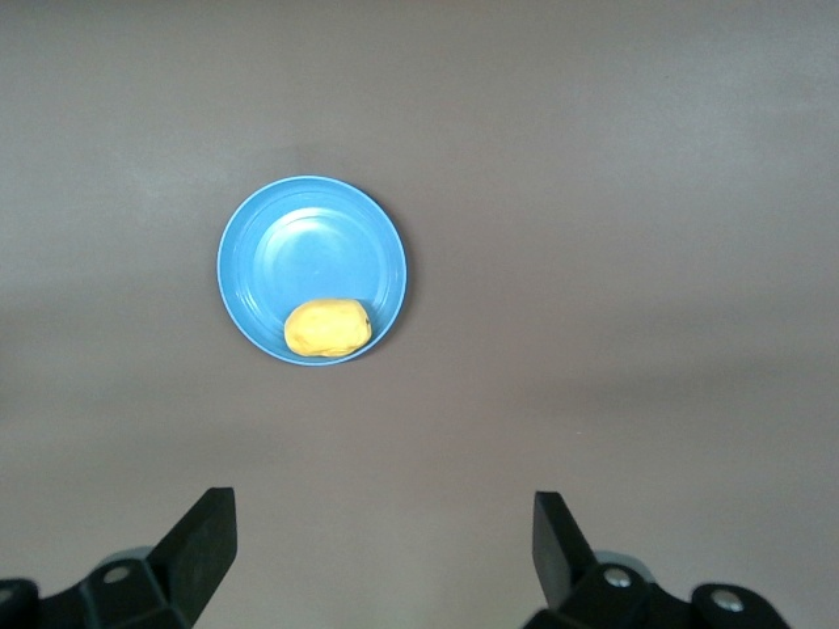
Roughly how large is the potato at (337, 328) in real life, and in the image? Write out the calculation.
Real span ≈ 8.9 cm
Opposite edges: (285, 328), (371, 328)
Apparent span = 371 − 285 = 86 px
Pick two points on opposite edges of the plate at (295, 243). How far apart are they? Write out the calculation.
Real span ≈ 20.1 cm
Opposite edges: (216, 271), (407, 271)
Apparent span = 407 − 216 = 191 px
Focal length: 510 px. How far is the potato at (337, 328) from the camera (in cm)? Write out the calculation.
Distance = focal length × real span / apparent span = 510 × 8.9 / 86 = 52.8 cm
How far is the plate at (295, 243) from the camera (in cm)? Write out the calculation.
Distance = focal length × real span / apparent span = 510 × 20.1 / 191 = 53.7 cm
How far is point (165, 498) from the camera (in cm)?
60.8
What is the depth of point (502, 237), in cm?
54.5
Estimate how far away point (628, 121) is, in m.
0.521
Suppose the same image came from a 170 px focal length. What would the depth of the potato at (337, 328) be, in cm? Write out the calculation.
Distance = focal length × real span / apparent span = 170 × 8.9 / 86 = 17.6 cm
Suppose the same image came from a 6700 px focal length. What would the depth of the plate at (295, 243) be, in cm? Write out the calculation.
Distance = focal length × real span / apparent span = 6700 × 20.1 / 191 = 705.1 cm
